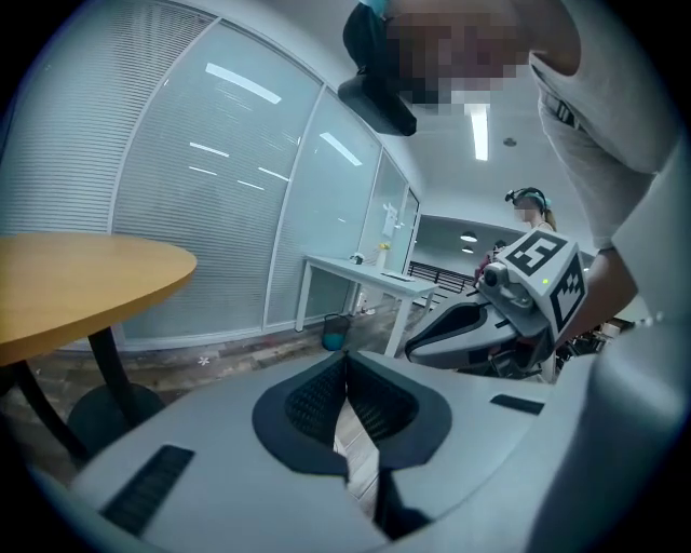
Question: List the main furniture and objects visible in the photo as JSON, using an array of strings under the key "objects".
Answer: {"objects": ["round wooden table", "white table", "yellow flowers", "waste bin", "glass partition", "ceiling lights", "gripper with square markers"]}

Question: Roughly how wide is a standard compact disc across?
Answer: A standard compact disc is about 12 centimetres across.

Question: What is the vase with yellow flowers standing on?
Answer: The white table

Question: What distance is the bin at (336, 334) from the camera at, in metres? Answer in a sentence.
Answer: That's 1.38 m.

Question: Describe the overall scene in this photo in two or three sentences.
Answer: A wide-angle view from a gripper shows an indoor room with partition panels, tables and ceiling lights. A person in a light top leans in close on the right, near a second gripper device with black-and-white square markers, and another person wearing headgear stands farther back.

